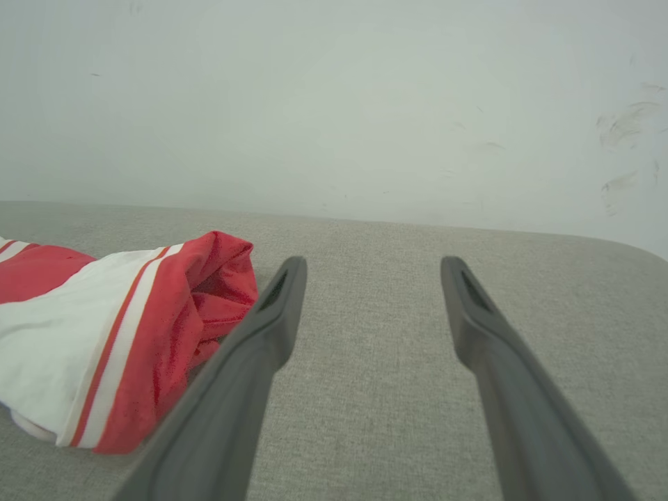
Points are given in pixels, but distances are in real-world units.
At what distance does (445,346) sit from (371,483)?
0.105 meters

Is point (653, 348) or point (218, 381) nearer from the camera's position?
point (218, 381)

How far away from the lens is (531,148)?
1.596ft

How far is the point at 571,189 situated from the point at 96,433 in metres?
0.624

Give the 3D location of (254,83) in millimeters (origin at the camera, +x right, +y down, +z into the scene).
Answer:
(-123, -258, 533)

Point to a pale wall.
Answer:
(372, 104)

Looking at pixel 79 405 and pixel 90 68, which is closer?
pixel 79 405

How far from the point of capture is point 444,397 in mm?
206

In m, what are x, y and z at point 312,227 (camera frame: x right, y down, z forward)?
(-0.025, -0.029, 0.415)

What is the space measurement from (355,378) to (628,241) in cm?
58.4

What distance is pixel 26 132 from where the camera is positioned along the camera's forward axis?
669 mm

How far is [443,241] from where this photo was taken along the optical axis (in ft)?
1.230

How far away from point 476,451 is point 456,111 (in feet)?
1.496

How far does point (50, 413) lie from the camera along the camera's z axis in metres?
0.164

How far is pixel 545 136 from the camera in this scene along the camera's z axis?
1.552ft

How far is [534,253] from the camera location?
351mm

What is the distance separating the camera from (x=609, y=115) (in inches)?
17.26

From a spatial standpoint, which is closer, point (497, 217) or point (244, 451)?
point (244, 451)
